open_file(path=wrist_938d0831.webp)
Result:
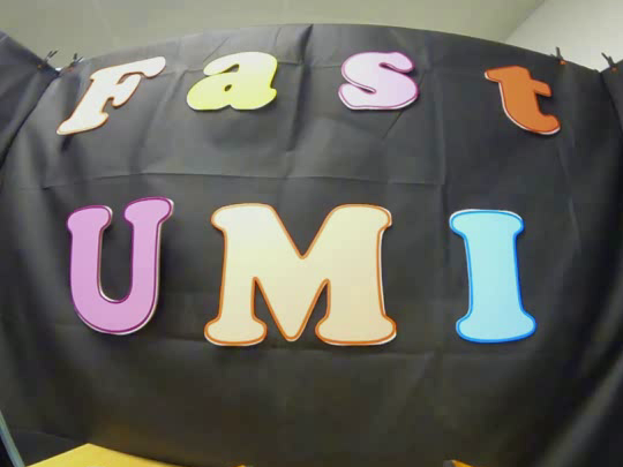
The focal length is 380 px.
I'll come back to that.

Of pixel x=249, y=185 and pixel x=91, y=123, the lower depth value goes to pixel x=249, y=185.
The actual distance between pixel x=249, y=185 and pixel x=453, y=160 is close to 442 mm.
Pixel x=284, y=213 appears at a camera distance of 735 mm.
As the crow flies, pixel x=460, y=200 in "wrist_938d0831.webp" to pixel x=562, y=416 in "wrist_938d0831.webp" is 595 mm.
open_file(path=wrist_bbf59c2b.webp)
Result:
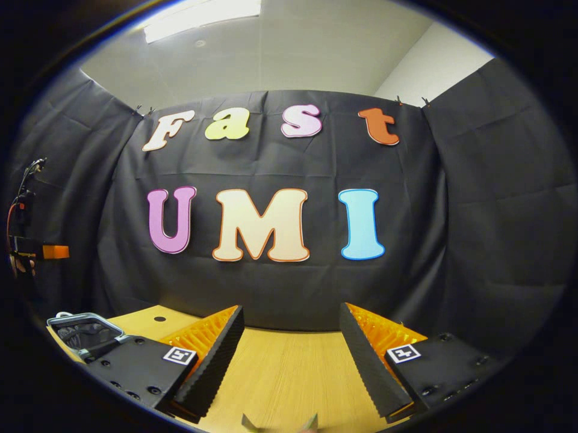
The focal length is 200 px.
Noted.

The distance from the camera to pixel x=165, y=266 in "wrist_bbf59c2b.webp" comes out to 678 mm.
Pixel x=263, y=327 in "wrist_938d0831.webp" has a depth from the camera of 657 mm.
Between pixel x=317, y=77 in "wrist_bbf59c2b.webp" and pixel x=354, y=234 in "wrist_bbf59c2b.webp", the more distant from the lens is pixel x=317, y=77 in "wrist_bbf59c2b.webp".
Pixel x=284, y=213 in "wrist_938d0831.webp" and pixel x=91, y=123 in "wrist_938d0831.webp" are 679 mm apart.
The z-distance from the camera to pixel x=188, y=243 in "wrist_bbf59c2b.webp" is 691 mm.
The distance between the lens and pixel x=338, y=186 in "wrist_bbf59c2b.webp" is 737 mm.
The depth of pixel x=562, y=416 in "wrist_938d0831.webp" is 575 mm.
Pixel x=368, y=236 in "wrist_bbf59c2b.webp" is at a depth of 679 mm.
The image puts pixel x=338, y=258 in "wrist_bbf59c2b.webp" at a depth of 669 mm.
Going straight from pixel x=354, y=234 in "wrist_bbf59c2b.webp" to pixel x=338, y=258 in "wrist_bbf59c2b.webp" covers 120 mm.
